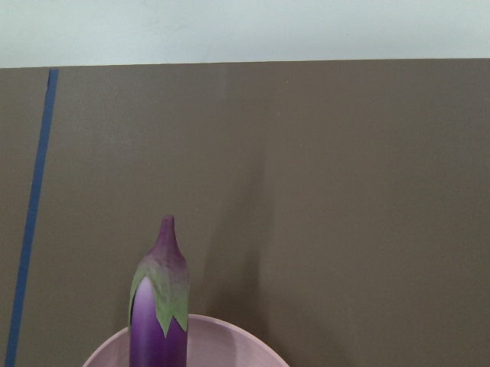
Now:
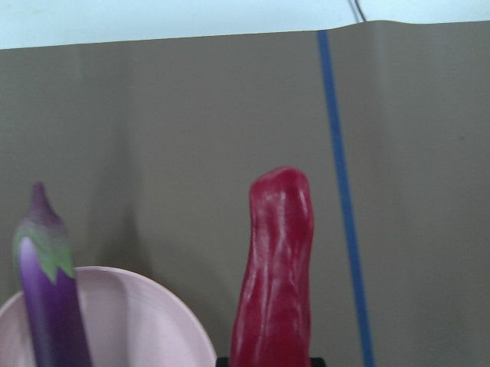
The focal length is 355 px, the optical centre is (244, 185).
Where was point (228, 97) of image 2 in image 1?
[390, 137]
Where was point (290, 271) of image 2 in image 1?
out of view
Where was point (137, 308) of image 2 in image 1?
out of view
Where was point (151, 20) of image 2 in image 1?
[298, 40]
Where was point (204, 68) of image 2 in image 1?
[364, 99]
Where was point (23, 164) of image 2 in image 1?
[150, 184]
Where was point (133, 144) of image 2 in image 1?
[267, 179]
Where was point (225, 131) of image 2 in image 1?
[381, 178]
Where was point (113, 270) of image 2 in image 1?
[227, 325]
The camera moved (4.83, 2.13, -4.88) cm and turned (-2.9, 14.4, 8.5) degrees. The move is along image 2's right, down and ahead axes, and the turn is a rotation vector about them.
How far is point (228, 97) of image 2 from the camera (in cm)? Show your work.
Same point in image 1: (390, 137)
Lens distortion: small
Without the rotation = (390, 137) rotated by (2.9, -14.4, -8.5) degrees = (285, 109)
Shift in x = 285 - 228 = 57 px
Pixels from centre = 285 - 244 = 41 px
Depth = (focal length × move right - pixels from centre × move ahead) / shift = (355 × 4.83 - 41 × (-4.88)) / 57 = (1714.65 - (-200.08)) / 57 = 1914.73 / 57 = 33.6 cm
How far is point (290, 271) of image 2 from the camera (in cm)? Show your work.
Same point in image 1: out of view, so can't triangulate
Depth by eye ≈ 13.3 cm
